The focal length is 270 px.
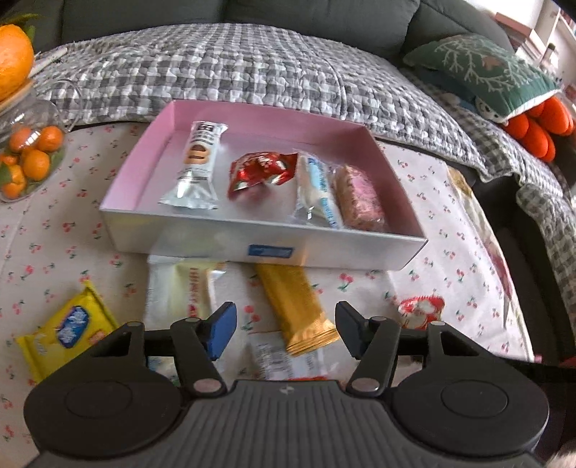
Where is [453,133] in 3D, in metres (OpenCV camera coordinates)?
(0.310, -0.205, 0.395)

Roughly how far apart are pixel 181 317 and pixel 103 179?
196mm

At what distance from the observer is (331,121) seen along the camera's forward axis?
0.31m

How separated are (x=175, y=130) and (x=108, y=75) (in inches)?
6.16

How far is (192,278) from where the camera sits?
0.585 feet

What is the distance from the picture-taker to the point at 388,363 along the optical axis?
68 mm

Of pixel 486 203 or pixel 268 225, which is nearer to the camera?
pixel 268 225

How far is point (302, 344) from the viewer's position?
0.576 ft

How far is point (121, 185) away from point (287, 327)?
6.64 inches

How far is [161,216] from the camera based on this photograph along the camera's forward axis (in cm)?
16.2

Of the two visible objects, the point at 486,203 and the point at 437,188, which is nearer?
the point at 437,188

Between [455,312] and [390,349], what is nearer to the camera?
[390,349]

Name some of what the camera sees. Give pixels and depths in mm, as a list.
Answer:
- gold wafer bar [297,308]: 189 mm
- pink-lined box [392,173]: 255 mm
- cream-wrapped bar [184,288]: 176 mm
- grey checked quilt [252,72]: 313 mm
- yellow cracker packet [68,333]: 134 mm
- green embroidered cushion [479,72]: 439 mm

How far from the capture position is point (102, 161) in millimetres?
257

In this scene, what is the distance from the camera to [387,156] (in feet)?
1.17

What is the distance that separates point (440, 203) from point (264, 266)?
0.892 ft

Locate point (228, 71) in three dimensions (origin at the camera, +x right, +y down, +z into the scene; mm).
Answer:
(-78, -236, 305)

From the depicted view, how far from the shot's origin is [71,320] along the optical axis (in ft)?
0.46
